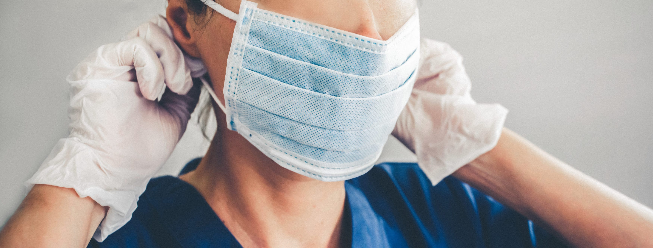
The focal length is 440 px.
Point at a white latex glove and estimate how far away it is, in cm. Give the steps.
Position in the image: (123, 120)
Opposite edges: (94, 235), (166, 24)
Span in the image = sqrt((166 - 94)**2 + (235 - 24)**2) = 223 px
Real span ~ 17.0 cm
Depth = focal length * real span / span in the image = 440 * 17.0 / 223 = 33.5 cm
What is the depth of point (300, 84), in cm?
31.8
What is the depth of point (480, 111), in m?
0.430
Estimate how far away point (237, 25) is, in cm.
31.8
